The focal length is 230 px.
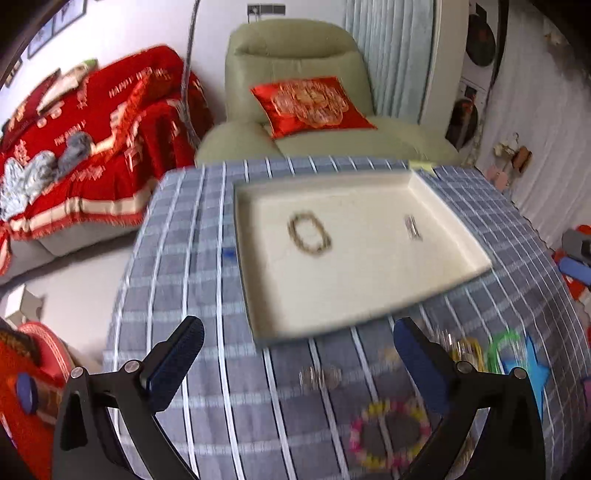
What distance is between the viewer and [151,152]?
608 mm

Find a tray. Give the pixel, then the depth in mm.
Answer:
(255, 295), 211 mm

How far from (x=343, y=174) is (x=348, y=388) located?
274 mm

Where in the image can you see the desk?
(192, 229)

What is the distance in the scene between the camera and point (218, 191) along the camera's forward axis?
13.08 inches

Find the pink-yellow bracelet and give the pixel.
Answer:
(390, 434)

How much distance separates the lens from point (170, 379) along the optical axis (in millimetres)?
66

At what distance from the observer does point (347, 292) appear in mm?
218

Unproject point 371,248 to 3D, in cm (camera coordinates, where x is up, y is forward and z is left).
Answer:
(0.5, 25.6, -8.6)

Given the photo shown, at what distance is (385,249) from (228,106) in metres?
1.076

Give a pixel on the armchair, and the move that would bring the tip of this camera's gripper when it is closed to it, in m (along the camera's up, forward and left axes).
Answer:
(295, 66), offset (0.959, 0.725, 0.012)

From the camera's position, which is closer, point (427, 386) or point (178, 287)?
point (427, 386)

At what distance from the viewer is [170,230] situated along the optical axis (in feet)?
0.880

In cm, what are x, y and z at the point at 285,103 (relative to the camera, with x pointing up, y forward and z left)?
(58.4, 75.4, 4.8)

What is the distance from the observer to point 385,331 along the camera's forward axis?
0.633 ft

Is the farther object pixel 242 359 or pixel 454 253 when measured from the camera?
pixel 454 253

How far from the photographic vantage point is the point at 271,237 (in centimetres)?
26.3

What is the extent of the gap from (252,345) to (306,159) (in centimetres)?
34.0

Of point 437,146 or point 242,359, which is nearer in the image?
point 242,359

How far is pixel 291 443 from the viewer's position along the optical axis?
129 millimetres

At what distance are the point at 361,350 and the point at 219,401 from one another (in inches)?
5.09
